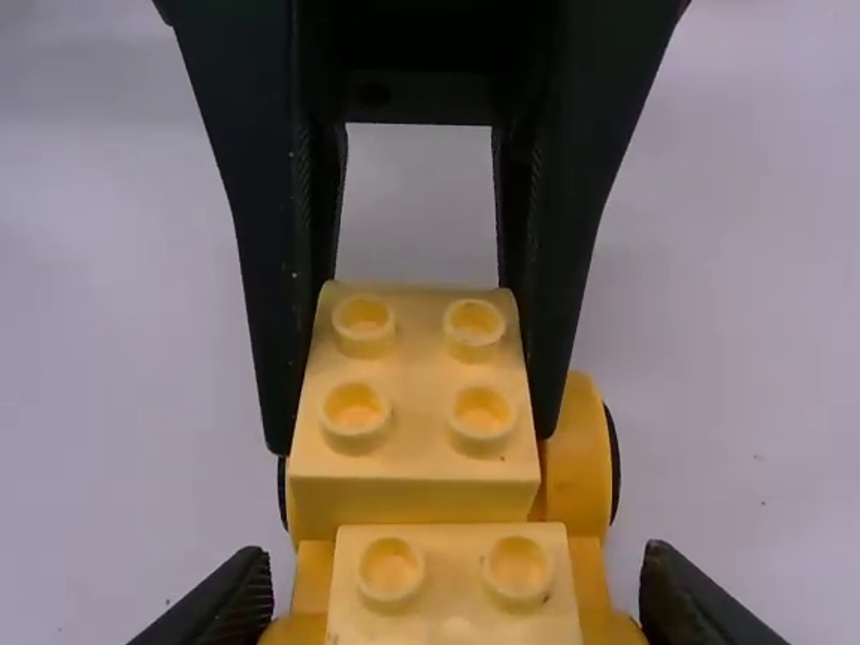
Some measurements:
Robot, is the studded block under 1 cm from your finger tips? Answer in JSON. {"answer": false}
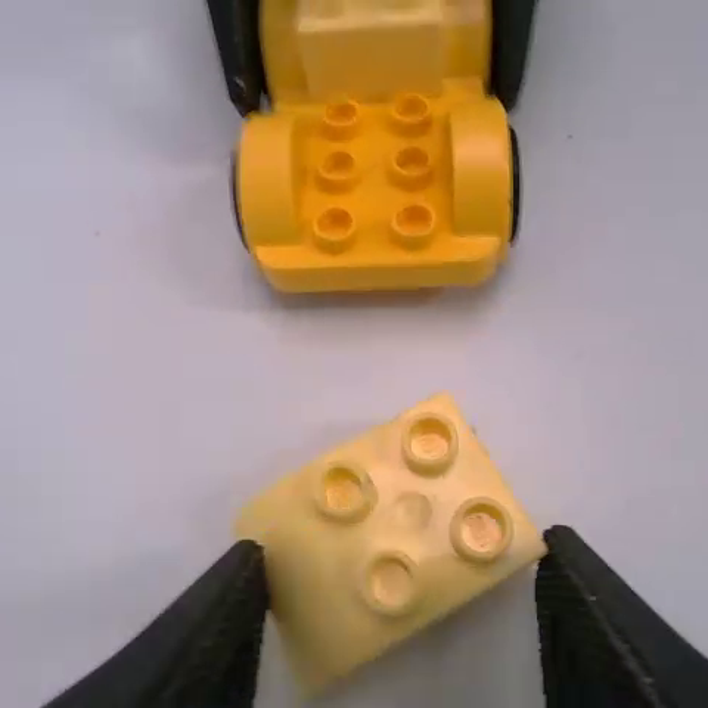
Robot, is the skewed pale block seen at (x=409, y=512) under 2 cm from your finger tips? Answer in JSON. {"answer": true}
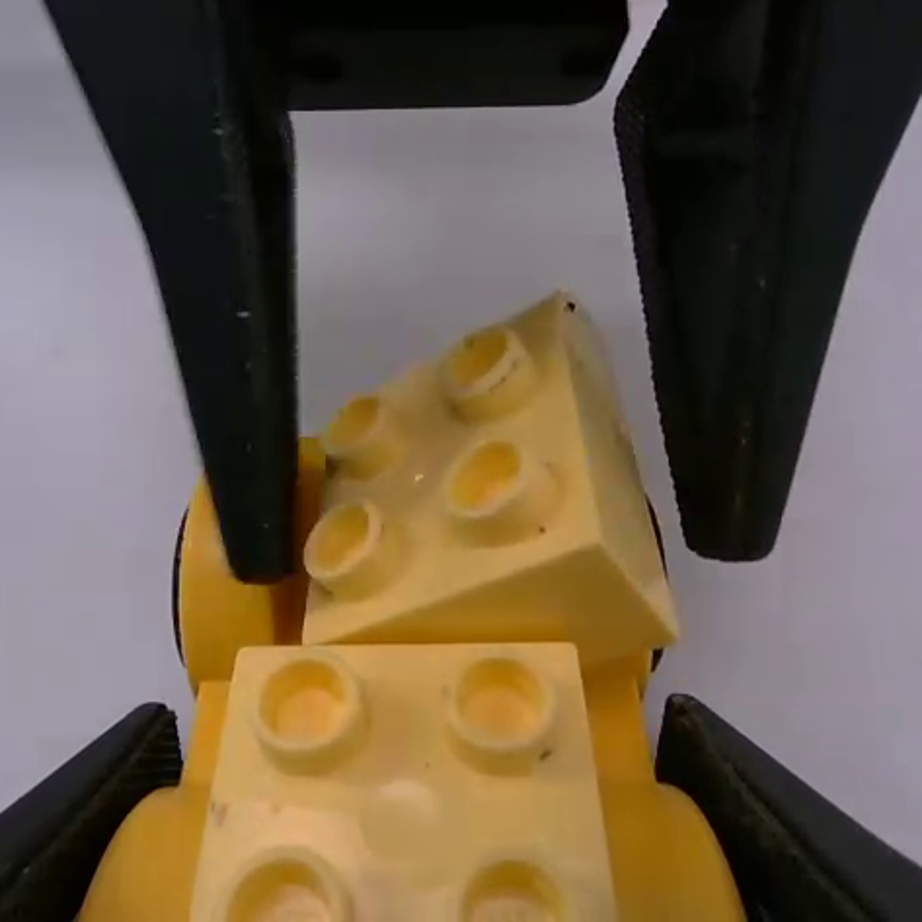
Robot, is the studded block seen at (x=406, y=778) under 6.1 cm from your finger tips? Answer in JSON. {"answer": true}
